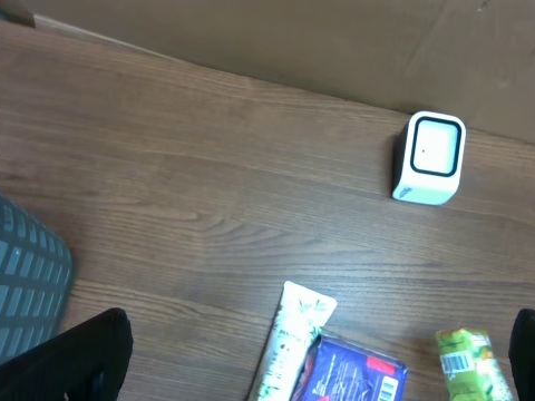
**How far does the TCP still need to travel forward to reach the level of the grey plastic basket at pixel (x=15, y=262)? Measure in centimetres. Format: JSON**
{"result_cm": 20.1}

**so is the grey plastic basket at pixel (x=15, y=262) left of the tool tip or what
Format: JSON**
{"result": true}

